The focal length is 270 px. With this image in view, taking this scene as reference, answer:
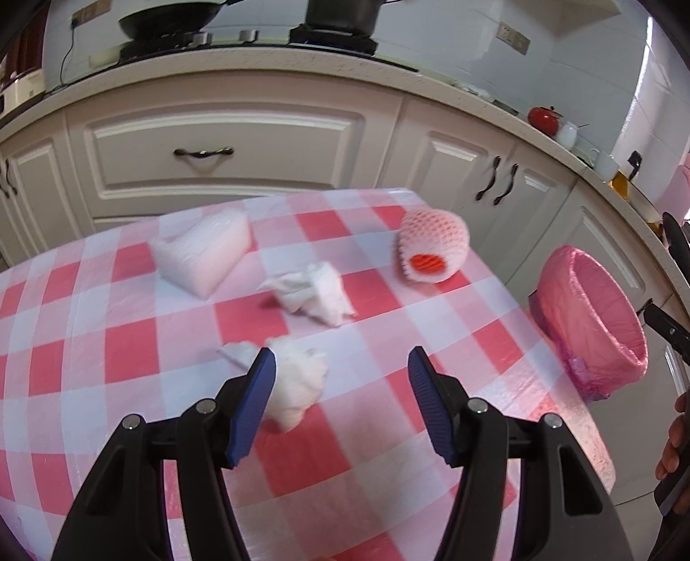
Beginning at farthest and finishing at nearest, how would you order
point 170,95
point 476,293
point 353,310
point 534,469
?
point 170,95 > point 476,293 > point 353,310 > point 534,469

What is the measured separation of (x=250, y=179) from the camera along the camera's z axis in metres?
0.518

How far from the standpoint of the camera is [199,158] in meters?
0.437

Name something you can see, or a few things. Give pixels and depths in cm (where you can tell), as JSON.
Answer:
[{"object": "white foam block", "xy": [202, 253], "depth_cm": 19.6}, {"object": "crumpled white tissue", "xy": [299, 384], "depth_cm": 15.7}, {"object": "pink foam fruit net", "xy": [432, 247]}, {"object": "red-and-white checked table", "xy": [122, 362], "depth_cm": 16.3}]

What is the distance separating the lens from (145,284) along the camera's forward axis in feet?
0.717

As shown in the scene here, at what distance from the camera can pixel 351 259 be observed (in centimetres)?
30.1

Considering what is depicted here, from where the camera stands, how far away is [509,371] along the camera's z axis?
0.240 m

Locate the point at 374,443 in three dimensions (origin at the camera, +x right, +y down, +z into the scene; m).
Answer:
(0.022, 0.119, 0.173)

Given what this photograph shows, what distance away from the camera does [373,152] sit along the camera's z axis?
506mm

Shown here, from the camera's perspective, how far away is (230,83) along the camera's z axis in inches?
13.85

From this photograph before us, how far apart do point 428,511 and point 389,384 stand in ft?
0.370

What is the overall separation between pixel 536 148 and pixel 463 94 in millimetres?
274

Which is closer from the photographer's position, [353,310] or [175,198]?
[353,310]

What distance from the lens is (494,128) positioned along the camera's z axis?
46.2cm

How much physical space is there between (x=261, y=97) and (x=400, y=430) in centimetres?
52.0

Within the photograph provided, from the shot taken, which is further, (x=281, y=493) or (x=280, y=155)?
(x=280, y=155)

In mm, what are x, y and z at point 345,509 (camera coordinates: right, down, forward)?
(1, 154, 136)

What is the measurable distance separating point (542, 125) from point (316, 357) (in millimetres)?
1153
